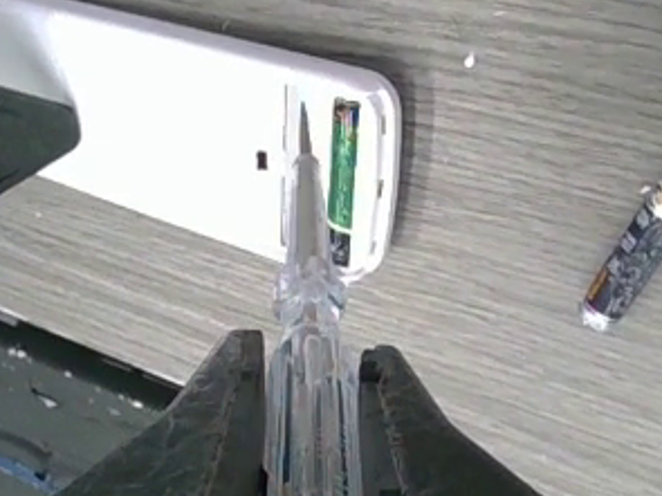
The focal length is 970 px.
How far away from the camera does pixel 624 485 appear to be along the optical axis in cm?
25.0

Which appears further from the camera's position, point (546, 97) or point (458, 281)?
point (458, 281)

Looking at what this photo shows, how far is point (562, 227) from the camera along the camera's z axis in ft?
0.758

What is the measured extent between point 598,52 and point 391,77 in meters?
0.052

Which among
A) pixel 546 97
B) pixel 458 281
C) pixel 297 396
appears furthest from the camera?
pixel 458 281

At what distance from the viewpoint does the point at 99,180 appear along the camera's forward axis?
0.927ft

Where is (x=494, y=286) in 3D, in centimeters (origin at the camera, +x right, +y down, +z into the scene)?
(4.2, 1.0, 24.7)

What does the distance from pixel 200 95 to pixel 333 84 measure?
0.040 m

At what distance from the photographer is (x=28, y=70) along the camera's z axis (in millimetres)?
280

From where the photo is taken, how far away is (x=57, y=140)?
26.9 cm

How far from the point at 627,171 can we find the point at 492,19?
0.046m

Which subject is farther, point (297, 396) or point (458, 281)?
point (458, 281)

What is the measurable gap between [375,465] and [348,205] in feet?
0.491

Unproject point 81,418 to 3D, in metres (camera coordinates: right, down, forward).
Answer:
(-0.093, 0.064, 0.362)

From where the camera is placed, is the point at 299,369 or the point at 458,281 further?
the point at 458,281

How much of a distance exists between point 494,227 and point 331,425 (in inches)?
5.17

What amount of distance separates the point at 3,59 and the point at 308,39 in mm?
98

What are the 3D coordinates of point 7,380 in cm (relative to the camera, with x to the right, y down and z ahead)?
(-12.6, 5.2, 37.7)

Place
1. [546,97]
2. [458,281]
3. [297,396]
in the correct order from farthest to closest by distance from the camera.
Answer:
1. [458,281]
2. [546,97]
3. [297,396]

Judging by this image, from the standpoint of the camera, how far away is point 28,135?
263mm

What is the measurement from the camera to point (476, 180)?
0.238 metres

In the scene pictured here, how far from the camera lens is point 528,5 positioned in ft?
0.704

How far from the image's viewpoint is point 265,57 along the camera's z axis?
0.241 meters
